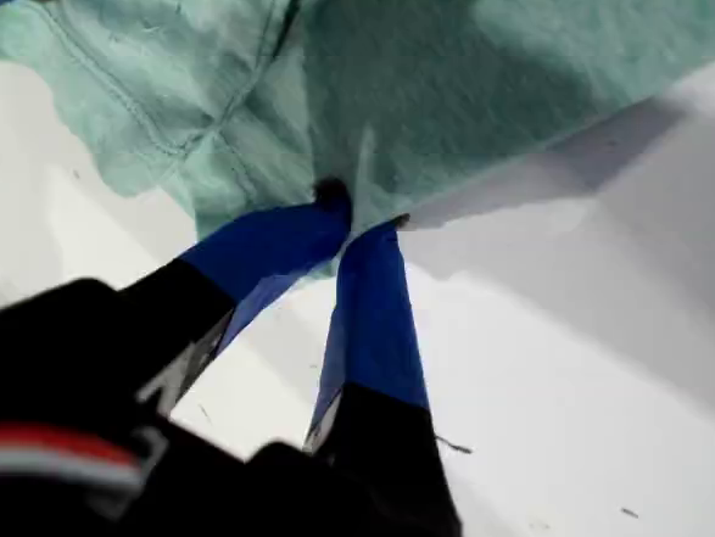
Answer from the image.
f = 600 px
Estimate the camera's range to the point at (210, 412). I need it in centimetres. 33.4 cm
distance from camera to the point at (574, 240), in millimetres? 157 mm
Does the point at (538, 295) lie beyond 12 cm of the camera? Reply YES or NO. YES
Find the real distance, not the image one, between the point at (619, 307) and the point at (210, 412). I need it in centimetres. 24.1 cm
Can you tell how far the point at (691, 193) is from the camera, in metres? 0.135 m
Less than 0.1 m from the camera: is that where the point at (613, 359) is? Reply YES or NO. NO
